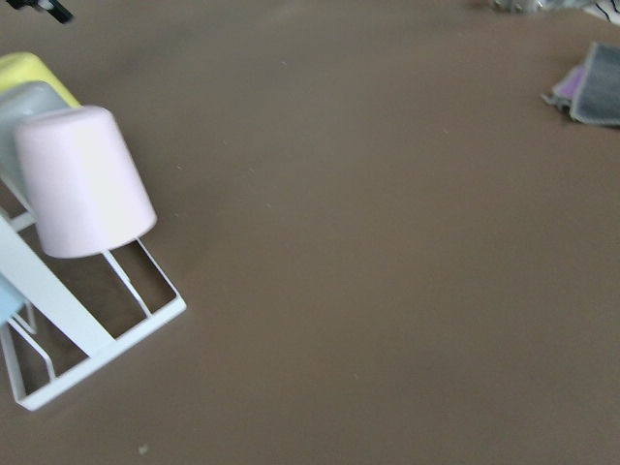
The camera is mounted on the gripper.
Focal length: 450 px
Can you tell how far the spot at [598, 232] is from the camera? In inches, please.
13.6

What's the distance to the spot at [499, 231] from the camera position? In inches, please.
14.4

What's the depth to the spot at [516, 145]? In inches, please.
17.0

